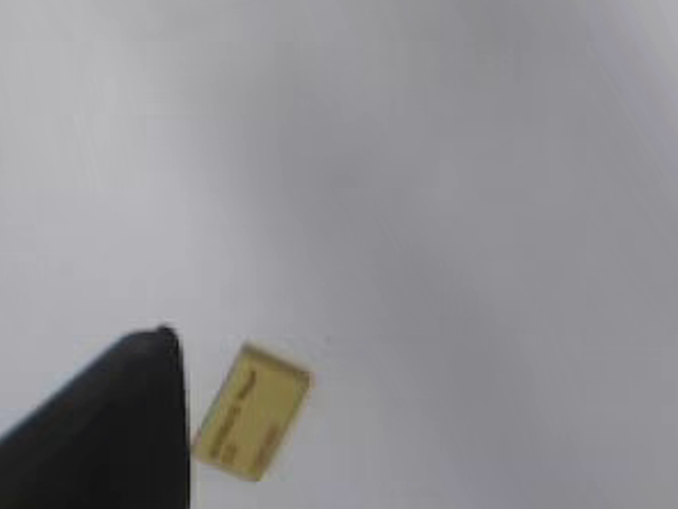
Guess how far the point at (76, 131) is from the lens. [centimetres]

30.9 cm.

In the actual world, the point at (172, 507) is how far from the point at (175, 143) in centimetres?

20.1 cm.

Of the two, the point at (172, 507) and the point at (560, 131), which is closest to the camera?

The point at (172, 507).

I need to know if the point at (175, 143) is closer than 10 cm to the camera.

No.

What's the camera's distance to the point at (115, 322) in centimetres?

31.9 cm.

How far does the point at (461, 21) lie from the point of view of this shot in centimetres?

30.7 cm.

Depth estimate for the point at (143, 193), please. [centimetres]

31.3 cm.

